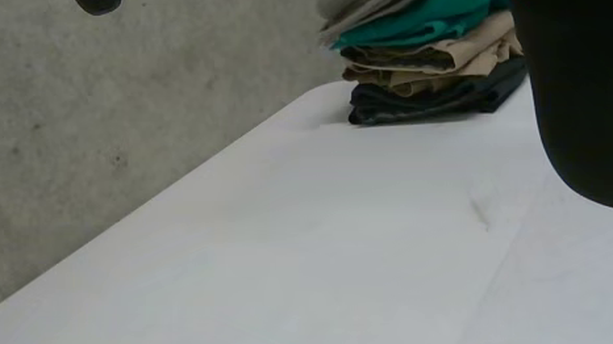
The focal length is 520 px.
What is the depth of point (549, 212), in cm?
38.7
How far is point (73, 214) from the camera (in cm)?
68.6
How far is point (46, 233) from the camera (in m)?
0.659
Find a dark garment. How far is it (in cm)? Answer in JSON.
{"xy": [379, 107], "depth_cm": 66.7}
